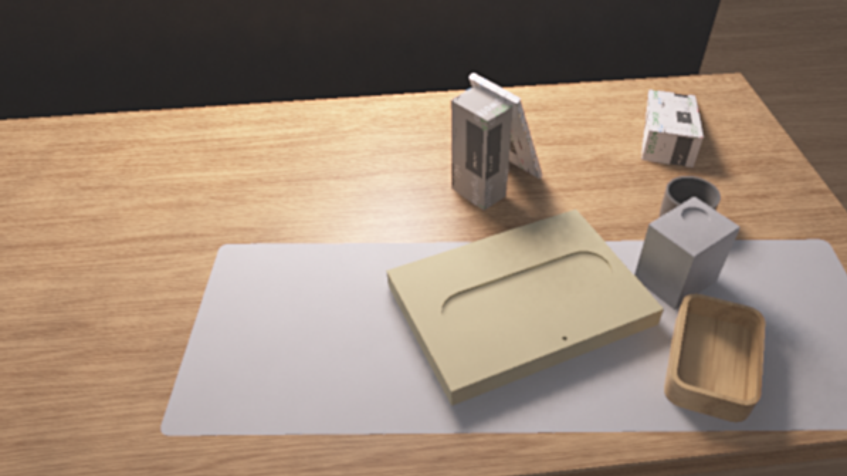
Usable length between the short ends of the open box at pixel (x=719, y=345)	10.0 cm
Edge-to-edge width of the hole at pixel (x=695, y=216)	2.6 cm
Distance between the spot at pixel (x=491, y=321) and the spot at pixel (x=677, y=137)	33.5 cm
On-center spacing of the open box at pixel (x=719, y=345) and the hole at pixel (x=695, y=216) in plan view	11.5 cm
